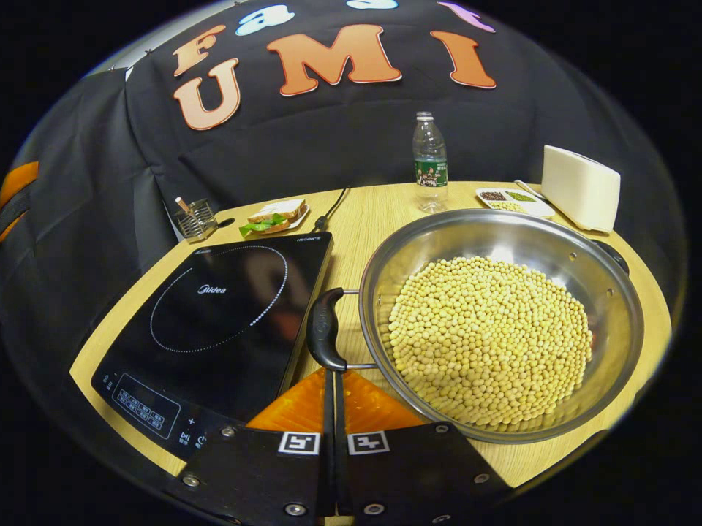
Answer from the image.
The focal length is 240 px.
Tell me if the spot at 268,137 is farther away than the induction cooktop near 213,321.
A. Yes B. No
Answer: A.
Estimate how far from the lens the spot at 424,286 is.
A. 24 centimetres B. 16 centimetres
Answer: A.
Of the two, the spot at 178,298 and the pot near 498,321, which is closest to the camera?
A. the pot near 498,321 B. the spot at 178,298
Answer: A.
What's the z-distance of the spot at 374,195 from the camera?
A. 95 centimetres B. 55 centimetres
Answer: B.
